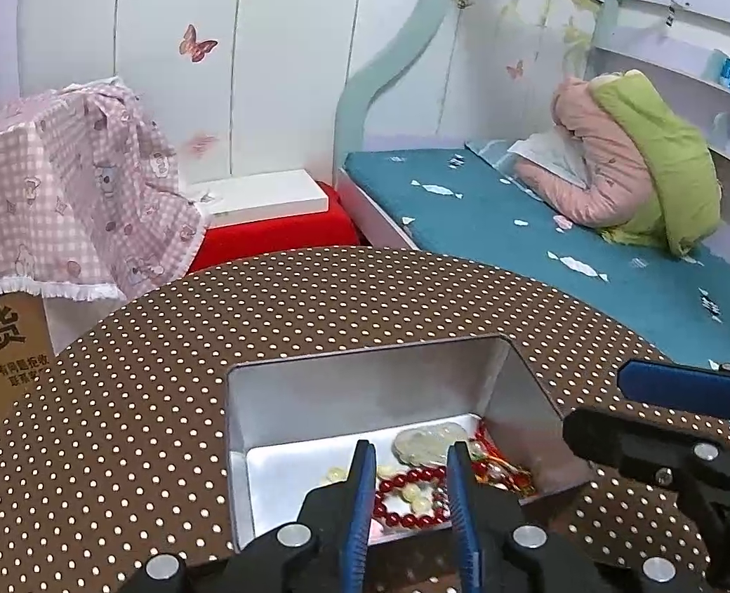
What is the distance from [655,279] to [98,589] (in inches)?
50.82

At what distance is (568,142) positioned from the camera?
4.163ft

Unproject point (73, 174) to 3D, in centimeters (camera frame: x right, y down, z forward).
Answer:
(-60.0, -26.6, 71.0)

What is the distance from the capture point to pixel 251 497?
199 mm

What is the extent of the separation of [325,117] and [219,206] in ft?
1.686

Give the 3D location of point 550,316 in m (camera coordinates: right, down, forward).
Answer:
(0.158, 0.015, 0.345)

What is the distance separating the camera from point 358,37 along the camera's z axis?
130.1cm

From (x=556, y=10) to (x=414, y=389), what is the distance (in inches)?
74.98

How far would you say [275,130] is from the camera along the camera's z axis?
1408 mm

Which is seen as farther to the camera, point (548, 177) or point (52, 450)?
point (548, 177)

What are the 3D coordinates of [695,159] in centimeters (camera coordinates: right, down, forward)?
(100.0, -46.7, 100.0)

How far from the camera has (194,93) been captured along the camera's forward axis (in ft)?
4.014

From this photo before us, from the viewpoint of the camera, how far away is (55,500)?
0.588 feet

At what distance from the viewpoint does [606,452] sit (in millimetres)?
107

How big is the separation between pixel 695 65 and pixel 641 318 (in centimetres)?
117.9

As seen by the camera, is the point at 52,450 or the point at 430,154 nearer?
the point at 52,450

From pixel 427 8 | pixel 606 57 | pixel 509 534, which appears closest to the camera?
pixel 509 534

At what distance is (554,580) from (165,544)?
0.634 feet

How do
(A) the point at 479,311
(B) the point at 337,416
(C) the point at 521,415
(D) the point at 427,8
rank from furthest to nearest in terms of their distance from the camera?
(D) the point at 427,8, (A) the point at 479,311, (B) the point at 337,416, (C) the point at 521,415

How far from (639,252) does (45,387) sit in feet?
4.634

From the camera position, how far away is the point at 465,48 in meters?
1.430

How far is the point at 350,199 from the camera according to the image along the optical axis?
1.451 meters
